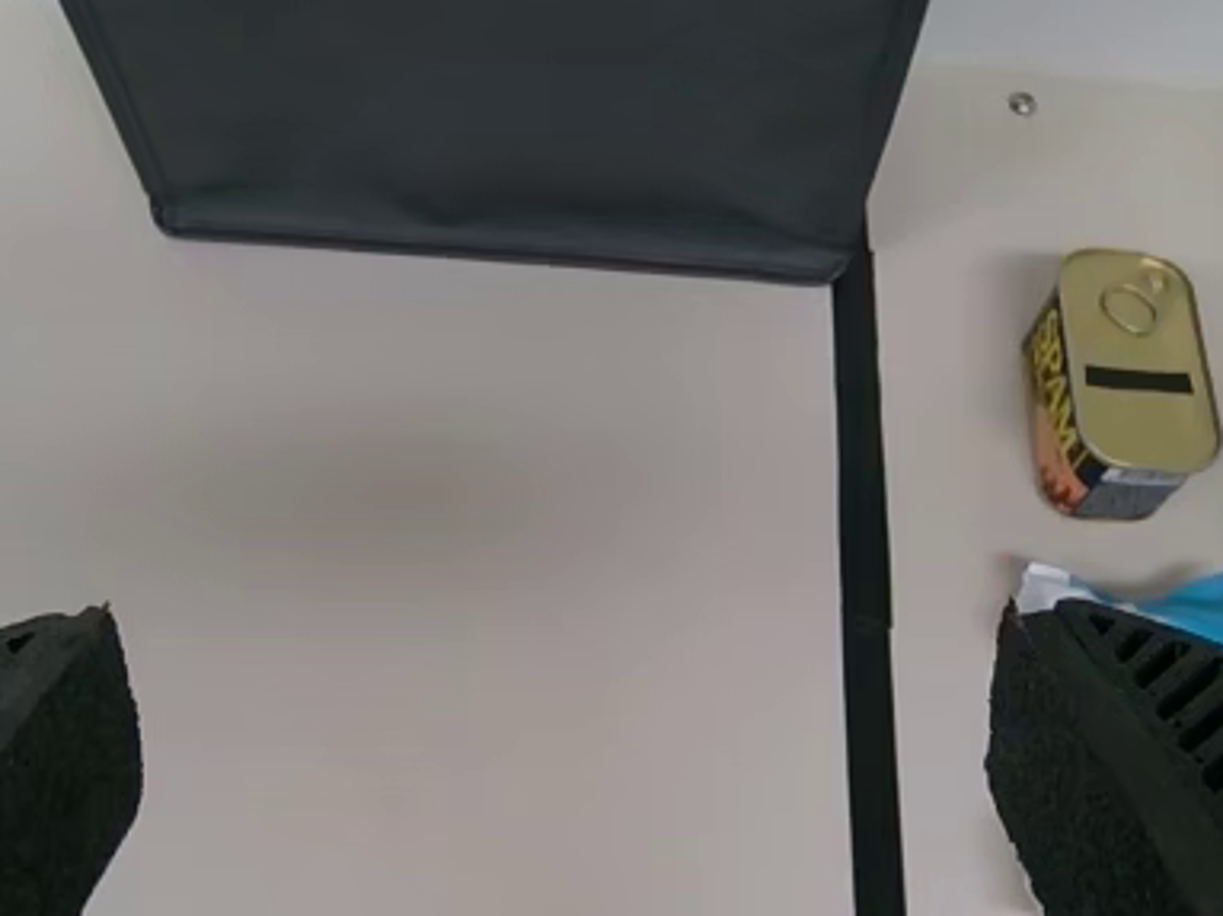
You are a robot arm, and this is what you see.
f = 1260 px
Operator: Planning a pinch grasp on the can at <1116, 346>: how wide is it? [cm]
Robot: 6.6 cm.
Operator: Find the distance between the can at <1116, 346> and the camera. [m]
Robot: 0.483 m.
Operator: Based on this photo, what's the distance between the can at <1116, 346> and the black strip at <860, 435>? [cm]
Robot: 10.3 cm.
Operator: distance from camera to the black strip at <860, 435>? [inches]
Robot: 20.0 in.
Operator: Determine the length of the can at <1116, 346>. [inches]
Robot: 4.3 in.
